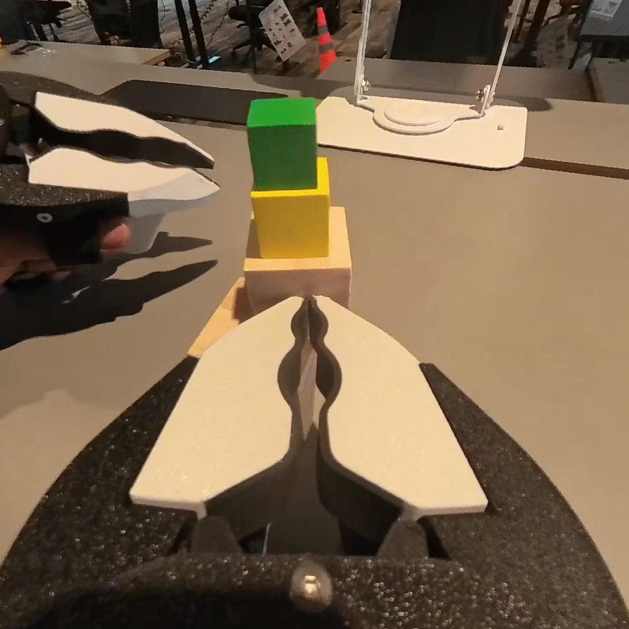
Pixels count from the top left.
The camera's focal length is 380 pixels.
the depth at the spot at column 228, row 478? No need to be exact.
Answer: 6 cm or so.
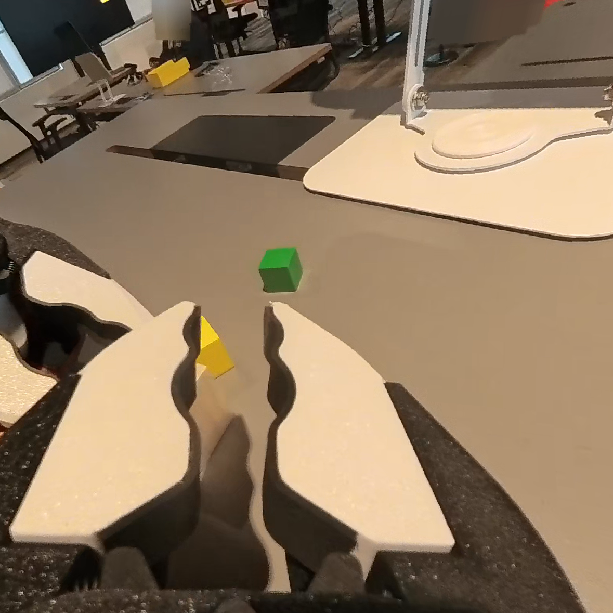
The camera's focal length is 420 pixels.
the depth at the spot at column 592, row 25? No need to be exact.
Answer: 166 cm or so.
